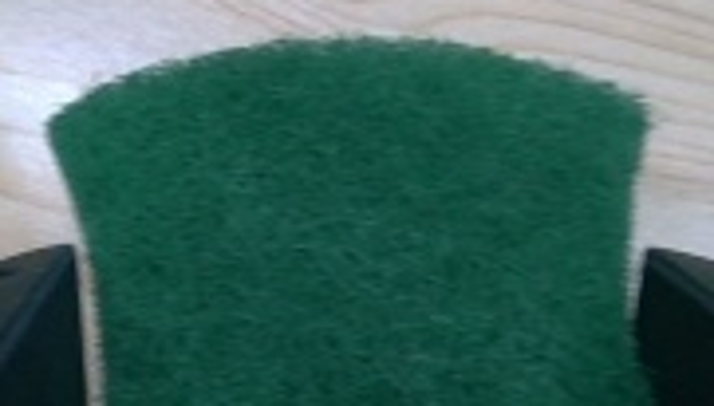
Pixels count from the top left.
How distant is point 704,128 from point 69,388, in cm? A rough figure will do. That's roughly 11 centimetres.
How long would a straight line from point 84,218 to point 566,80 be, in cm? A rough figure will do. Just about 6 centimetres.
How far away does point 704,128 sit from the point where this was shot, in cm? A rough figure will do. Point 704,128 sits about 14 centimetres away.
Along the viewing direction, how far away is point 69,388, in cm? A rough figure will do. 9 centimetres from the camera.
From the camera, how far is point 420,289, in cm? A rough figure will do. I'd estimate 9 centimetres.
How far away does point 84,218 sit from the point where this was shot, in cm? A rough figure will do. Point 84,218 sits about 10 centimetres away.
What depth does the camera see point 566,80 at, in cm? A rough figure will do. Point 566,80 sits about 11 centimetres away.
